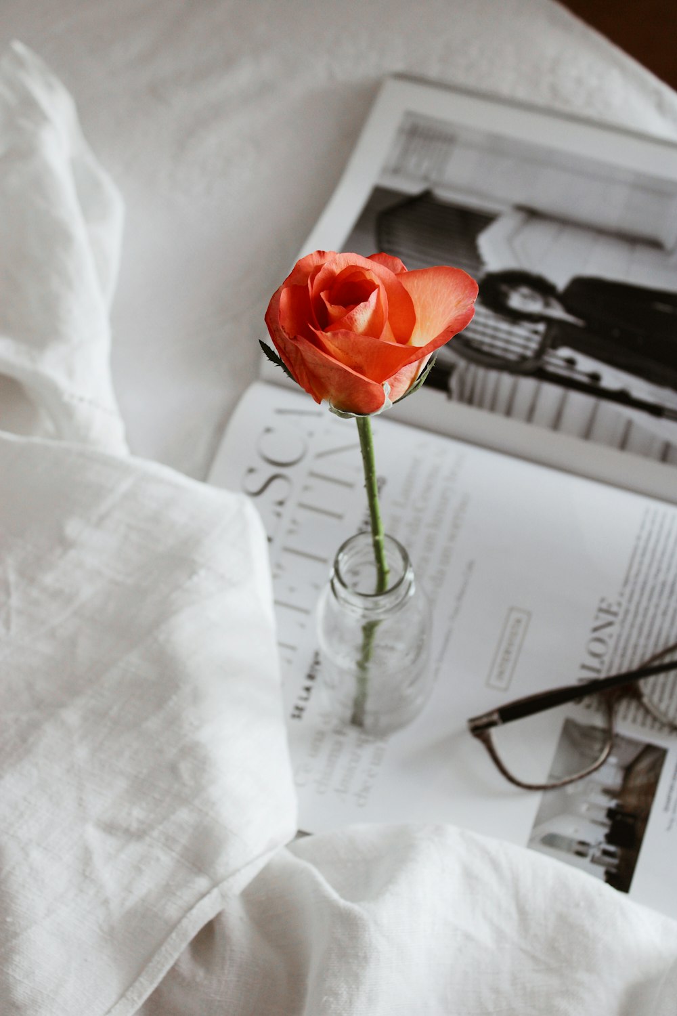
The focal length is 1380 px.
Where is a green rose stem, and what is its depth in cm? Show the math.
Position in the image: (378, 560)
Edges: (362, 725), (368, 420)
Apparent size = √((368 - 362)² + (725 - 420)²) = 305 px
Real size ≈ 9.8 cm
Distance = focal length · real size / apparent size = 1380 · 9.8 / 305 = 44.3 cm
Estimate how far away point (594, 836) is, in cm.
52.6
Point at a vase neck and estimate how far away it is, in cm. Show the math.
Position in the image: (364, 575)
Edges: (334, 566), (413, 585)
Apparent size = √((413 - 334)² + (585 - 566)²) = 81 px
Real size ≈ 2.9 cm
Distance = focal length · real size / apparent size = 1380 · 2.9 / 81 = 49.4 cm
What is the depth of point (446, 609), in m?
0.58
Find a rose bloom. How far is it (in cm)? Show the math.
Position in the image: (363, 324)
Edges: (274, 345), (473, 302)
Apparent size = √((473 - 274)² + (345 - 302)²) = 204 px
Real size ≈ 5.4 cm
Distance = focal length · real size / apparent size = 1380 · 5.4 / 204 = 36.5 cm
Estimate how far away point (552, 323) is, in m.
0.62
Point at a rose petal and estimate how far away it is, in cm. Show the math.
Position in the image: (332, 379)
Edges: (278, 349), (380, 408)
Apparent size = √((380 - 278)² + (408 - 349)²) = 118 px
Real size ≈ 3.1 cm
Distance = focal length · real size / apparent size = 1380 · 3.1 / 118 = 36.3 cm
